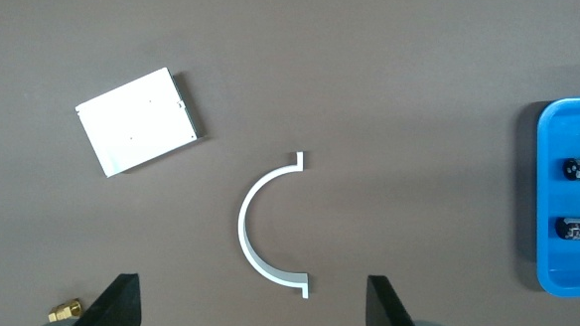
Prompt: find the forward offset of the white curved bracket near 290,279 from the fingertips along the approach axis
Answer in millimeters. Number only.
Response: 346

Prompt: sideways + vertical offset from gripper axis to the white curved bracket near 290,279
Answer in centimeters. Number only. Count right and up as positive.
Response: [2.8, -14.4]

